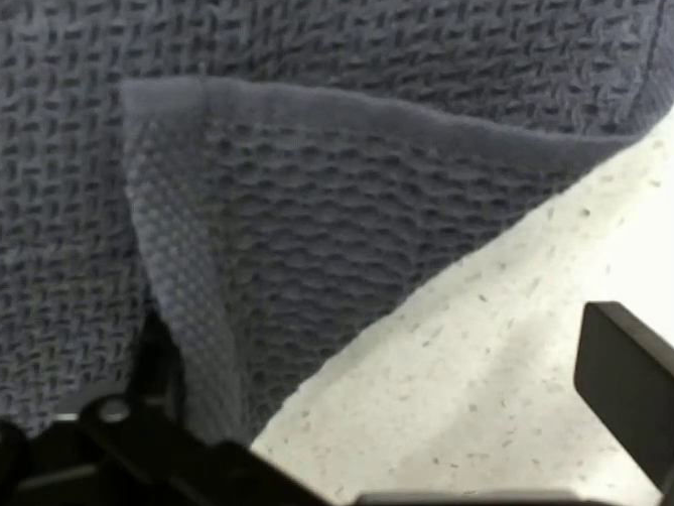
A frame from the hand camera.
What's the length of the vector from the surface at (416,389) to the surface at (82,212)? 0.100 metres
distance from camera to the surface at (561,14)? 0.145 metres
Does the surface at (416,389) appear deeper in the image than the surface at (642,87)? Yes or no? yes
